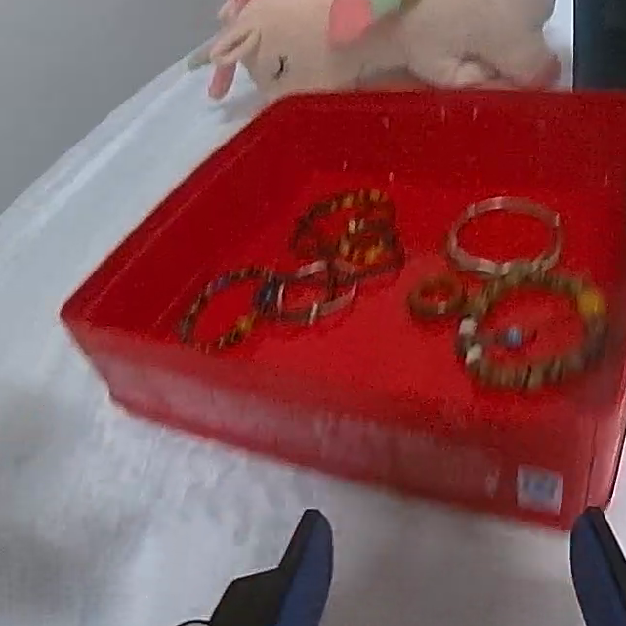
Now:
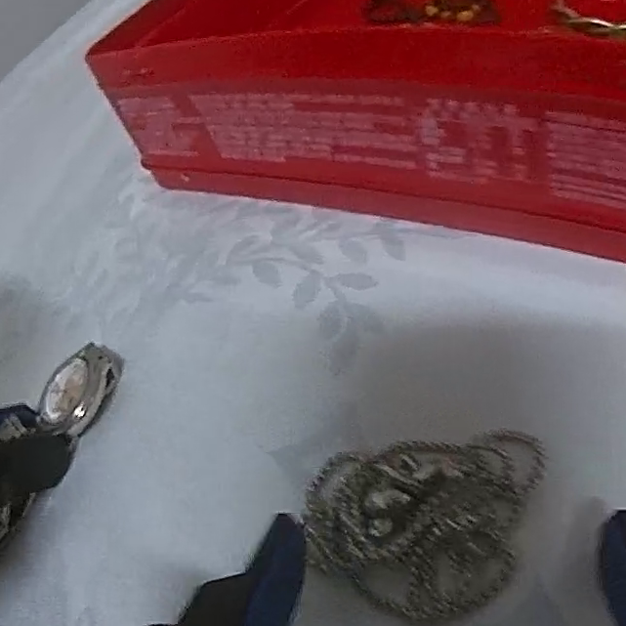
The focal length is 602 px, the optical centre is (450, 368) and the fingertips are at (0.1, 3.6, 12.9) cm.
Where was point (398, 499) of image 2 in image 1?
out of view
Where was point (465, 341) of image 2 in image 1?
[353, 577]
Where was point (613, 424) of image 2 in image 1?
out of view
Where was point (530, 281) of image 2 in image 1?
[402, 529]
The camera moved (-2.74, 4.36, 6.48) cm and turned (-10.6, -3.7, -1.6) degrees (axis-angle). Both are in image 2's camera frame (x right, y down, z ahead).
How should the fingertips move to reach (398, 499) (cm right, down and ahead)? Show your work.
Same point in image 1: out of view, so can't triangulate
Depth by eye ≈ 13.6 cm
Right of the camera = (x − centre x) × depth ÷ focal length = (398 − 450) × 13.6 ÷ 602 = -1.2 cm
Down from the camera = (y − centre y) × depth ÷ focal length = (499 − 368) × 13.6 ÷ 602 = 3.0 cm
Offset = (right, down, depth) − fingertips = (-1.2, 3.0, 13.6) − (0.1, 3.6, 12.9) = (-1.3, -0.6, 0.7) cm
Between the fingers? maybe
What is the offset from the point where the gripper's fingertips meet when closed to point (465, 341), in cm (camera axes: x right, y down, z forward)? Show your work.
Same point in image 1: (353, 577)
Lens distortion: too large to triangulate
Depth by eye ≈ 15.7 cm
Right of the camera = (x − centre x) × depth ÷ focal length = (465 − 450) × 15.7 ÷ 602 = 0.4 cm
Down from the camera = (y − centre y) × depth ÷ focal length = (341 − 368) × 15.7 ÷ 602 = -0.7 cm
Offset = (right, down, depth) − fingertips = (0.4, -0.7, 15.7) − (0.1, 3.6, 12.9) = (0.3, -4.3, 2.8) cm
Between the fingers? no
